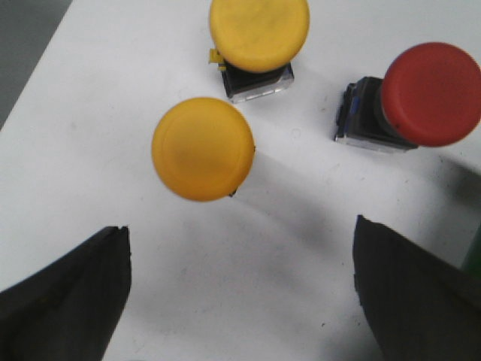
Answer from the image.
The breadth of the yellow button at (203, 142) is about 38 millimeters.
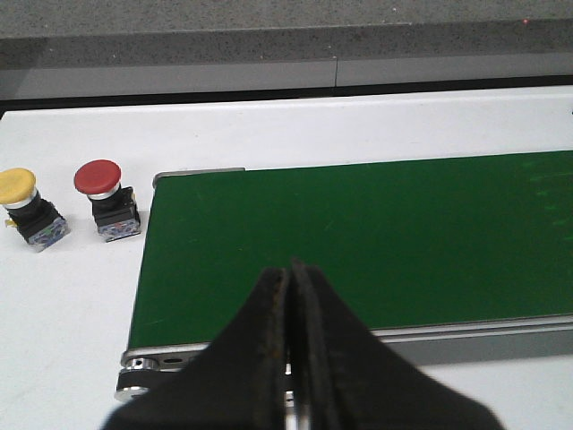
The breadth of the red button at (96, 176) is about 38 millimeters.
